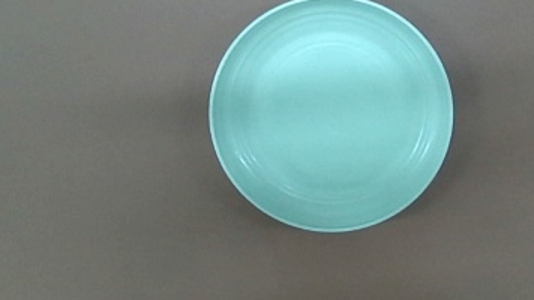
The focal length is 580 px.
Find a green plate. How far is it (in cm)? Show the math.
Position in the image: (332, 105)
Edge pixels: (210, 114), (452, 114)
Apparent size = 452 − 210 = 242 px
Physical size ≈ 19.6 cm
Distance from the camera = focal length × physical size / apparent size = 580 × 19.6 / 242 = 47.0 cm
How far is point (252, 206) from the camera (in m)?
0.515
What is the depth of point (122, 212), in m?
0.514
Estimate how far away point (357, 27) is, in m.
0.475
